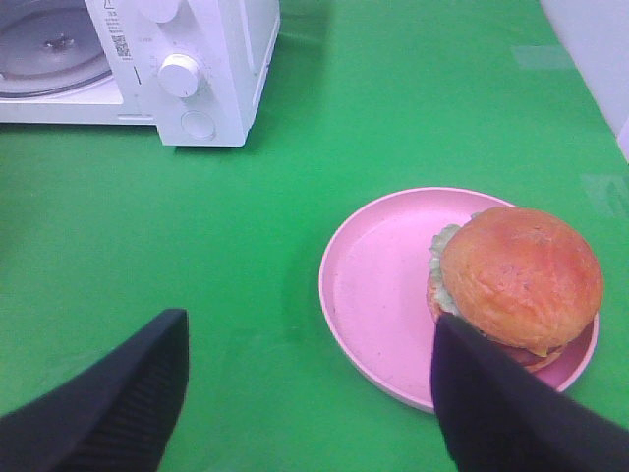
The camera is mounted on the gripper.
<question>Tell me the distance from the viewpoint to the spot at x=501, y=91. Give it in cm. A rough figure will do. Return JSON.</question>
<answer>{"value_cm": 59}</answer>
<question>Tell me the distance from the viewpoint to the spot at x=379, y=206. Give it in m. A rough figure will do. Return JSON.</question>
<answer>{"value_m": 0.44}</answer>
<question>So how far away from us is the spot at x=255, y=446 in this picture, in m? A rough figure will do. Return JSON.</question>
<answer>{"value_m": 0.34}</answer>
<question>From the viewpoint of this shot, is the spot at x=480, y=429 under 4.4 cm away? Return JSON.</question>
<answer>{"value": false}</answer>
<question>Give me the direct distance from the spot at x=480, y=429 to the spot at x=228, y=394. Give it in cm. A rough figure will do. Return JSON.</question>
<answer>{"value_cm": 29}</answer>
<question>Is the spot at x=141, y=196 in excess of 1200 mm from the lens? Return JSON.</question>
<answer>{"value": false}</answer>
